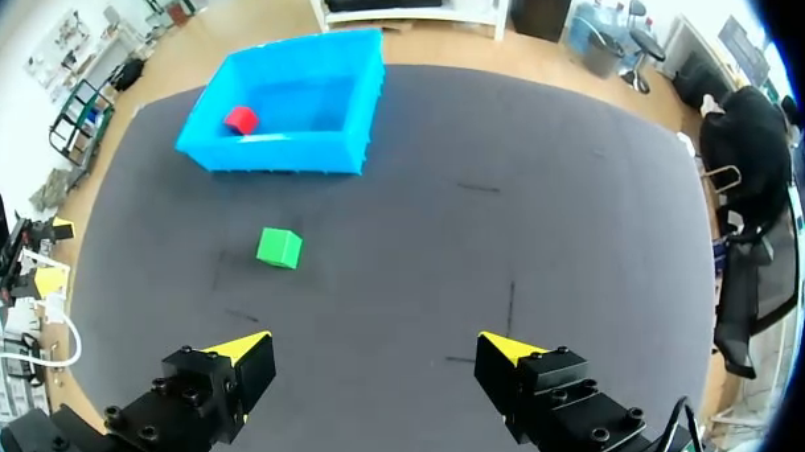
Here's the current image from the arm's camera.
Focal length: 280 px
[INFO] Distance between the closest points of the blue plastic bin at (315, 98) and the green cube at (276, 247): 3 in
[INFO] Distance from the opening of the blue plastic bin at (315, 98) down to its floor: 3 in
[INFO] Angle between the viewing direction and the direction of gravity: 20°
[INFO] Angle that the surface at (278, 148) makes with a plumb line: 3°
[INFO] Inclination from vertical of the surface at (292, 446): 90°
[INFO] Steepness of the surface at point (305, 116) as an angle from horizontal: 1°
